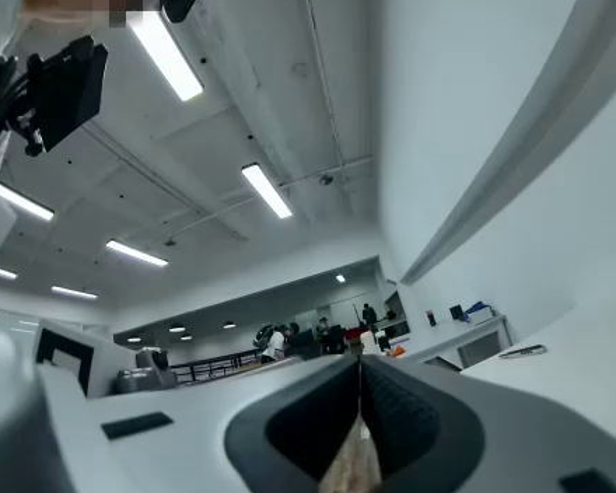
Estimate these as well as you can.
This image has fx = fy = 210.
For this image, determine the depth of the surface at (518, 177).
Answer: 24.8in
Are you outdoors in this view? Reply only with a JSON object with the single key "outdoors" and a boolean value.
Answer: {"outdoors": false}
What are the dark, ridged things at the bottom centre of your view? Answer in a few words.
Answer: Your gripper's fingers
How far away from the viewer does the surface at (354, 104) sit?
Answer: 83.7in
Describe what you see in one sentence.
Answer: A tilted, wide-angle view from low down shows dark gripper fingers in the foreground, white surfaces around them, and a large white room with bright ceiling lights and a few people in the background.
